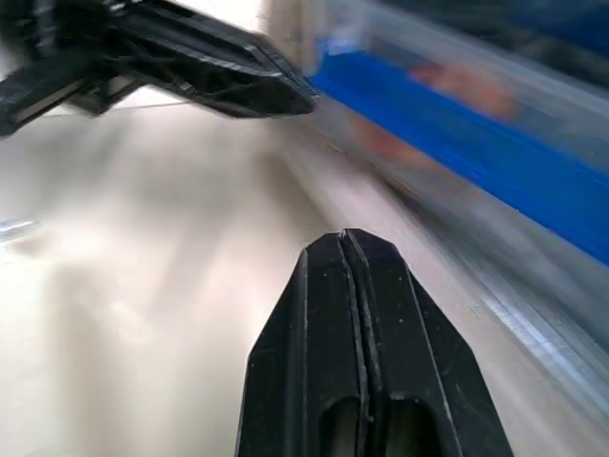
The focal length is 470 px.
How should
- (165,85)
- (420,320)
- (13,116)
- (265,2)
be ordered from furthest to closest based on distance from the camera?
(265,2) → (165,85) → (13,116) → (420,320)

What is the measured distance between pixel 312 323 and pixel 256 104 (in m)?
0.11

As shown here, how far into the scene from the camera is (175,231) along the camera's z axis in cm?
21.9

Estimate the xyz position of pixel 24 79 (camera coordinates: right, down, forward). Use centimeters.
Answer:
(-8.3, -4.4, 13.9)

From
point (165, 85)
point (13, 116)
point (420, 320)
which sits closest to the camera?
point (420, 320)

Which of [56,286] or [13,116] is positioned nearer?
[13,116]

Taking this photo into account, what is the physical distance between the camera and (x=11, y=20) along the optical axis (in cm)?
15.2

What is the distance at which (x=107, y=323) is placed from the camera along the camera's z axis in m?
0.18

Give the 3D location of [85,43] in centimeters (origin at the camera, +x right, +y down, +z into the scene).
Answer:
(-7.4, -6.2, 15.7)

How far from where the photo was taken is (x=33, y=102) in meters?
0.14

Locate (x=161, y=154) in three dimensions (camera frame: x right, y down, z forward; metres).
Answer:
(-0.080, -0.042, 0.266)

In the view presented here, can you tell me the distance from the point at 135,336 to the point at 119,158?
0.392ft

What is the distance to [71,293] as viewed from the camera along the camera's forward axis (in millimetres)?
188

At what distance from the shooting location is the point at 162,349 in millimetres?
175

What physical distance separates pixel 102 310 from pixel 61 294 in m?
0.02

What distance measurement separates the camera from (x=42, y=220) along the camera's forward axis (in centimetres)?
21.5

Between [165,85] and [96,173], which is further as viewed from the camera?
[96,173]

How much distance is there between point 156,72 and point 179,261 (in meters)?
0.08

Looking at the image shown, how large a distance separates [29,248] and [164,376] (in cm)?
8.8

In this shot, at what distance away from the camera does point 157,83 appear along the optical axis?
0.17 metres

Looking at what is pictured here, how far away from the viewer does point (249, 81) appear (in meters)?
0.15

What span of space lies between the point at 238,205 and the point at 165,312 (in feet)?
0.23

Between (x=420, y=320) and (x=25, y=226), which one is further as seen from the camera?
(x=25, y=226)
